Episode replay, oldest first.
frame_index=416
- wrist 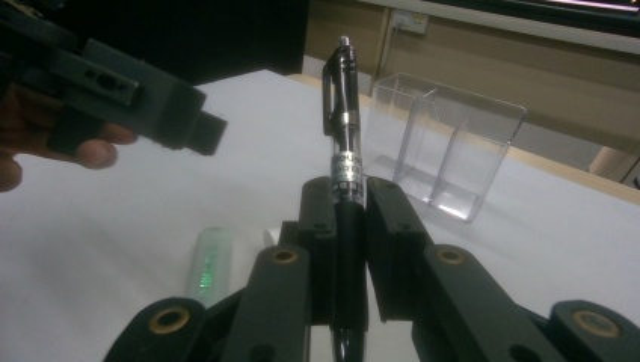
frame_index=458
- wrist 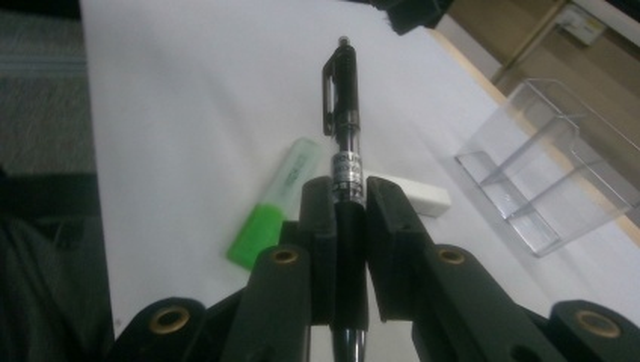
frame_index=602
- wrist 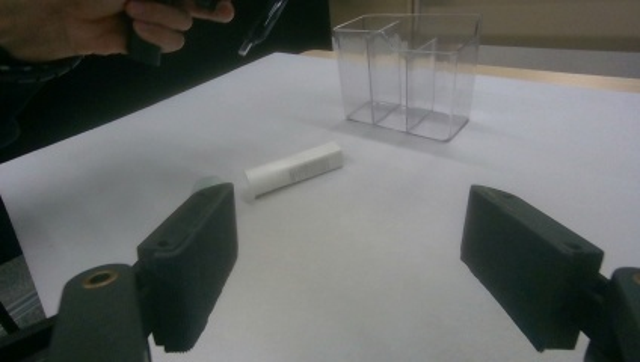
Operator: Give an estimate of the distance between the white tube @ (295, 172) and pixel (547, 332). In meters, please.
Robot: 0.23 meters
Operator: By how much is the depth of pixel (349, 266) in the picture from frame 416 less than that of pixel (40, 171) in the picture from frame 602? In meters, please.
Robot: 0.32 meters
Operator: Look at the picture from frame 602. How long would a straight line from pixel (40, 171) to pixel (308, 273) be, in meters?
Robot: 0.39 meters
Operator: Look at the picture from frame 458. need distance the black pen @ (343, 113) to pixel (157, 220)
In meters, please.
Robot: 0.14 meters
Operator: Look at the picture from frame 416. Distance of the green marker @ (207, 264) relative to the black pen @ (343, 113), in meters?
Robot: 0.16 meters
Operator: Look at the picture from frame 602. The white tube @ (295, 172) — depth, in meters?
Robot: 0.29 meters
